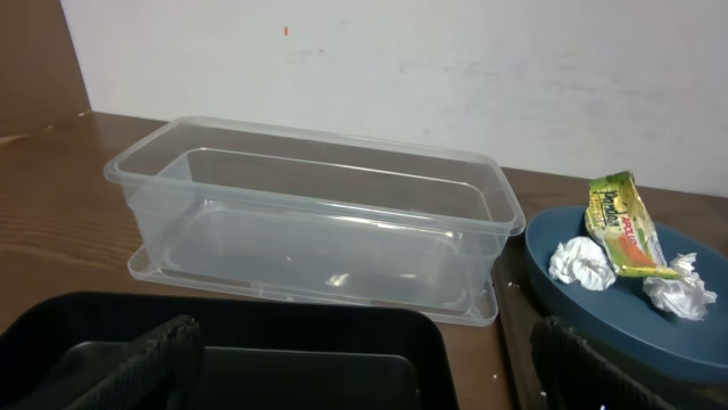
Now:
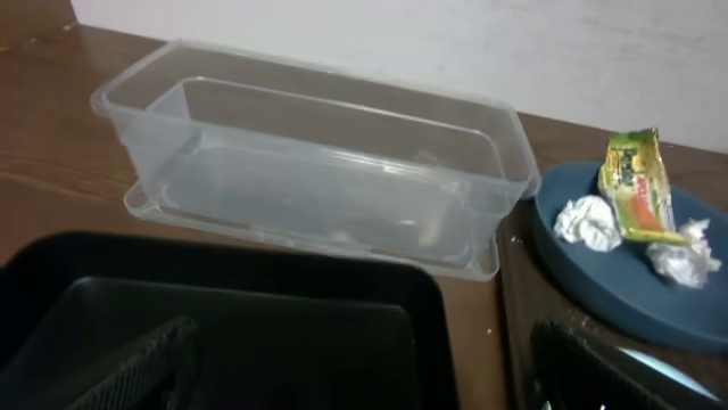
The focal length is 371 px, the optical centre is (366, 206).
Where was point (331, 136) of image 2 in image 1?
[327, 195]
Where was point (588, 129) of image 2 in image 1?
[571, 178]
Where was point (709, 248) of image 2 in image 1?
[701, 281]
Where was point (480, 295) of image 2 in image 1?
[482, 341]
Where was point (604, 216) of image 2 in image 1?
[595, 256]
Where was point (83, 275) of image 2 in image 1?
[83, 340]
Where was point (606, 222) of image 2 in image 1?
[598, 261]
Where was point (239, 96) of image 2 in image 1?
[239, 163]
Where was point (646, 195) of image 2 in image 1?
[633, 233]
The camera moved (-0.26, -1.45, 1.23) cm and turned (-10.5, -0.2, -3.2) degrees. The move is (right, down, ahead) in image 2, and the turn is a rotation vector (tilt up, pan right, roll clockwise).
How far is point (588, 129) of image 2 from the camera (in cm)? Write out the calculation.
In image 1: (571, 178)
Lens distortion: small
Without the rotation = (571, 178) rotated by (10.5, 0.2, 3.2) degrees = (582, 120)
Parallax in y = 120 - 129 = -9 px, too small to triangulate
Depth by eye ≈ 55.8 cm
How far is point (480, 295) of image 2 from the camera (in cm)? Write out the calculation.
In image 1: (482, 341)
Lens distortion: small
Without the rotation = (482, 341) rotated by (10.5, 0.2, 3.2) degrees = (472, 274)
Parallax in y = 274 - 295 = -21 px
Pixels from centre = 274 - 206 = 68 px
Depth = (focal length · move down - pixels from centre · move ahead) / parallax = (371 · (-1.45) - 68 · 1.23) / (-21) = (-537.95 - 83.64) / (-21) = -621.59 / (-21) = 29.6 cm
